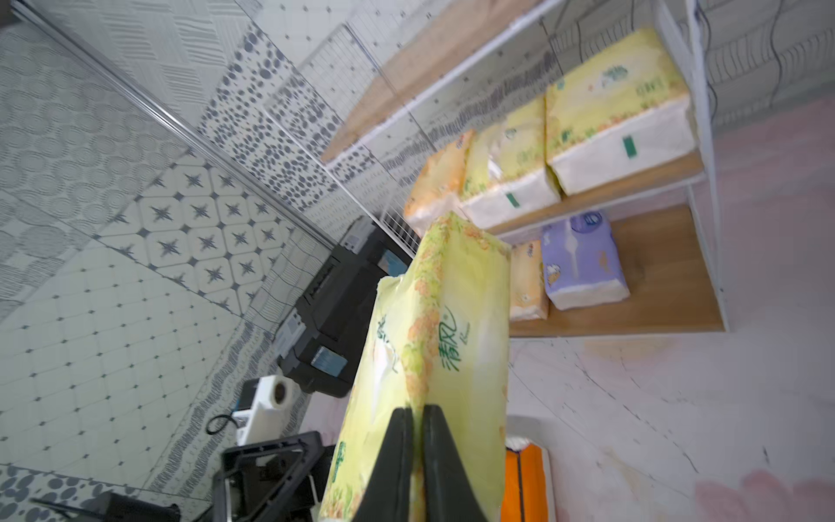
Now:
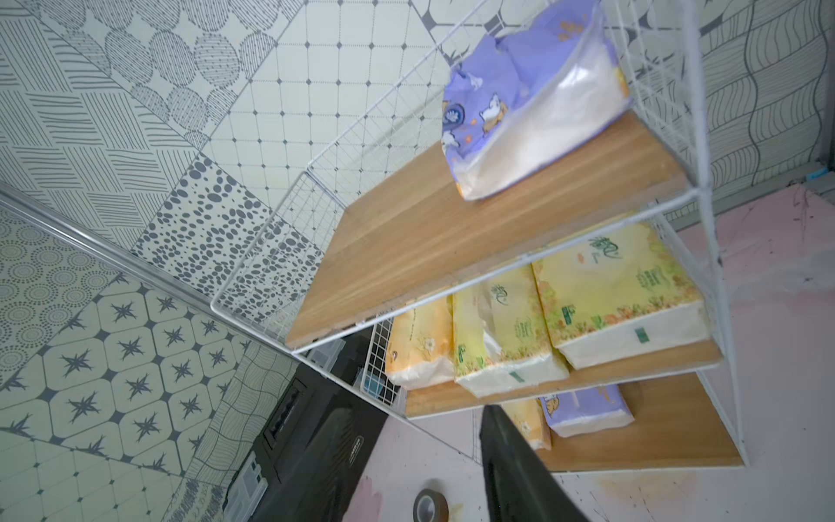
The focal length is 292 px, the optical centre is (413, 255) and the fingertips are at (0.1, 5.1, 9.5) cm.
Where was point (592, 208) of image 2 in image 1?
out of view
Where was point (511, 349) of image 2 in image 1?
[510, 173]
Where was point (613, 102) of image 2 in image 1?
out of view
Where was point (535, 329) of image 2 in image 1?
[534, 154]
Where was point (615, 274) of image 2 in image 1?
[617, 92]
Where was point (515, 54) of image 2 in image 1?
out of view
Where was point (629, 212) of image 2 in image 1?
out of view
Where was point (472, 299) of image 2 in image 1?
[485, 143]
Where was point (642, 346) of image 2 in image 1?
[630, 162]
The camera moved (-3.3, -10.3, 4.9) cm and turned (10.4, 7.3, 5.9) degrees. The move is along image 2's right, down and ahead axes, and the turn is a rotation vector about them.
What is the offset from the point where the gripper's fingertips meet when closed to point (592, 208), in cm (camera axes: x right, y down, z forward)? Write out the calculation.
In image 1: out of view, so can't triangulate
Depth ≈ 13.4 cm
Right of the camera ≈ 8.2 cm
Down from the camera ≈ -2.0 cm
From the fingertips = (right, down, depth) - fingertips = (8.2, -2.0, 13.4) - (0.1, 5.1, 9.5) = (8.1, -7.1, 3.9) cm
Between the fingers? no
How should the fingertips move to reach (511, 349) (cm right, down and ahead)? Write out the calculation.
In image 1: (510, 173)
Lens distortion: small, but non-square pixels can throw off triangulation
Depth ≈ 24.8 cm
Right of the camera ≈ 8.3 cm
Down from the camera ≈ 7.5 cm
From the fingertips = (right, down, depth) - fingertips = (8.3, 7.5, 24.8) - (0.1, 5.1, 9.5) = (8.2, 2.4, 15.3) cm
Between the fingers? no
